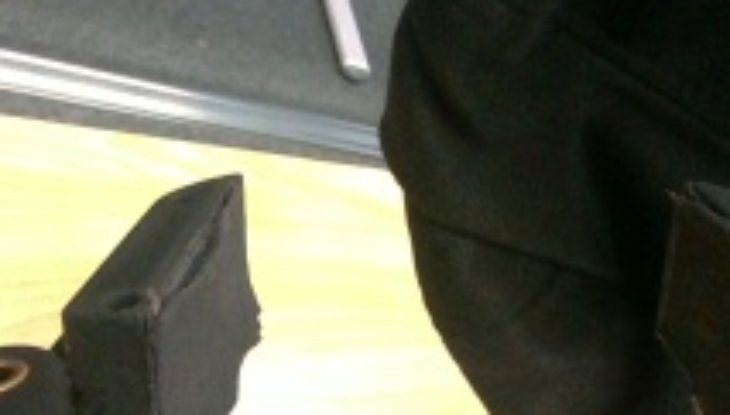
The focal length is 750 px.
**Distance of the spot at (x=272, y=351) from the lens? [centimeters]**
About 41.0 cm.

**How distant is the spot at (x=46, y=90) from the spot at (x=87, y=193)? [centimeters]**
Approximately 88.9 cm.

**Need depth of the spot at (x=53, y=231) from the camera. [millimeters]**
I'd say 381 mm.

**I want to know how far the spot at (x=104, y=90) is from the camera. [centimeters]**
It's 126.1 cm away.

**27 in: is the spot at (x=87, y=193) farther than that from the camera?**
no

